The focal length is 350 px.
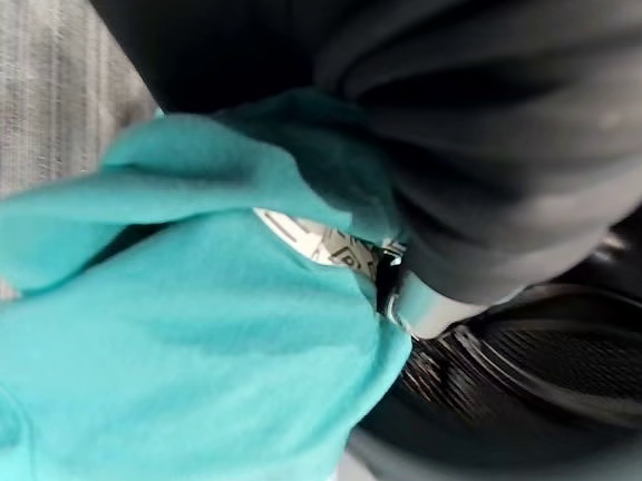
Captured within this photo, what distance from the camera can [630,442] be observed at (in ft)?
0.358

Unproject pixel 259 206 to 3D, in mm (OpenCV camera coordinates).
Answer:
(-14, -8, 79)

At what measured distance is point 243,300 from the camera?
86 mm

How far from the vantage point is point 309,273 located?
8.5cm

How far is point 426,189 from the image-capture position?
0.066 meters

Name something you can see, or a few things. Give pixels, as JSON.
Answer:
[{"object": "dark drum", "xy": [534, 366]}]

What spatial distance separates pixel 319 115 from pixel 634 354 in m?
0.160

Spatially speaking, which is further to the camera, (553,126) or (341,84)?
(341,84)

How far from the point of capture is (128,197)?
7.5 cm

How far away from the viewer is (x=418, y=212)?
70mm

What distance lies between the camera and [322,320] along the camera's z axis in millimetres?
88

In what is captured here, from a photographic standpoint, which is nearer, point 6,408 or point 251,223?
point 251,223

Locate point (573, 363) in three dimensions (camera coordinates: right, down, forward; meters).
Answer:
(0.109, 0.053, 0.148)

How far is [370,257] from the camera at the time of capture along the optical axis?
0.088 meters

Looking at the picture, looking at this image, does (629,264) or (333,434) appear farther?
(629,264)

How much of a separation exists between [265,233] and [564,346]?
0.149m

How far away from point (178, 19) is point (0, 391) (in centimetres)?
11.8
